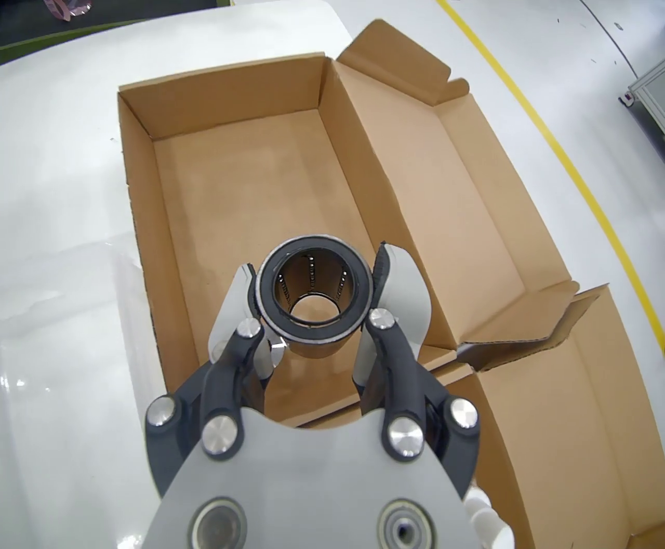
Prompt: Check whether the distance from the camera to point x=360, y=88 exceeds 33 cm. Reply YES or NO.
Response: NO

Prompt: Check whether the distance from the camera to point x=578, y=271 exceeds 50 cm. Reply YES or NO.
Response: YES

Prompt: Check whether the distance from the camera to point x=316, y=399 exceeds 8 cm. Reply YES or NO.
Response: YES

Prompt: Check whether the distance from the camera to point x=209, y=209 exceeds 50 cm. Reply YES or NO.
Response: NO

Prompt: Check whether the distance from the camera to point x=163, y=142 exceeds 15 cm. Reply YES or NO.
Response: YES

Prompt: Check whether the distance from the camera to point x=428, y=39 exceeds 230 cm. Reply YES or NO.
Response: NO

